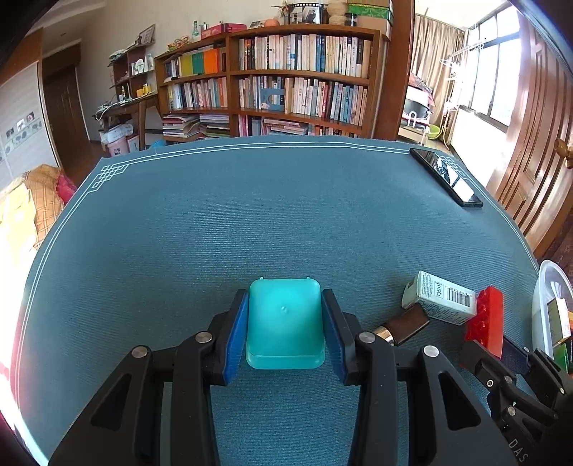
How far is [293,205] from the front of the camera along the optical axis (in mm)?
223

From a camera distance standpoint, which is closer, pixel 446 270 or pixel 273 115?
pixel 446 270

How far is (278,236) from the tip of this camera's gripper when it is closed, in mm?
74

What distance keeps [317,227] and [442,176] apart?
10.38 inches

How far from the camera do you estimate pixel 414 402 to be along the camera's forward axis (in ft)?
0.167

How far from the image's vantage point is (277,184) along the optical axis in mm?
250

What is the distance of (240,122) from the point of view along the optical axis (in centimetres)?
122.6

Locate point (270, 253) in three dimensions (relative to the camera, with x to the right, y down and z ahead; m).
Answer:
(-0.010, 0.011, 0.181)

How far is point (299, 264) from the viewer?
0.174m

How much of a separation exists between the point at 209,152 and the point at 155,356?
0.309 meters

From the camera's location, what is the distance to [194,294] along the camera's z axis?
0.495 feet

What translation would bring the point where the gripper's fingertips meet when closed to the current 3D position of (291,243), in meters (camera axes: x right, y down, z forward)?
(0.008, -0.032, 0.058)

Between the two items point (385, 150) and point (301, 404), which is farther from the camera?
point (385, 150)

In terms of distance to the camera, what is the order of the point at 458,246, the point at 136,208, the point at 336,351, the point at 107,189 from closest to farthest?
1. the point at 336,351
2. the point at 458,246
3. the point at 136,208
4. the point at 107,189

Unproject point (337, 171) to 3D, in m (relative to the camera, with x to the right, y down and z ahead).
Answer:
(0.073, -0.091, 0.278)

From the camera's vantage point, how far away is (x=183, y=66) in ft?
3.716

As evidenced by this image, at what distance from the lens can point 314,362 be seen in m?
0.099

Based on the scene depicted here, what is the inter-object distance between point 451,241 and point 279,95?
3.797 ft

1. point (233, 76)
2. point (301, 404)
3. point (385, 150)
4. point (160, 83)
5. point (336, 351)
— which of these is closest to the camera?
point (336, 351)

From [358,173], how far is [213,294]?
237 millimetres

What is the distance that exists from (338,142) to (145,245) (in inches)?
13.02

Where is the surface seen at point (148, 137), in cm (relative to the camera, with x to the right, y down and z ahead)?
(-129.7, -98.3, 167.6)

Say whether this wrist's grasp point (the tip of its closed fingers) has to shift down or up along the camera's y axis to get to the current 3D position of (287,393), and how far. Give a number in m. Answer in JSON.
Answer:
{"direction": "down", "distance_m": 0.057}

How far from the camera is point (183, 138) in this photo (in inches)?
55.52

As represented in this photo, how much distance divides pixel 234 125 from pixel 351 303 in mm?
1371

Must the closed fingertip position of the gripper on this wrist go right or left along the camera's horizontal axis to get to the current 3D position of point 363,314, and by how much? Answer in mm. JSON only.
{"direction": "right", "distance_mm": 57}

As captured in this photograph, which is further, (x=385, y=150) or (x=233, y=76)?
(x=233, y=76)
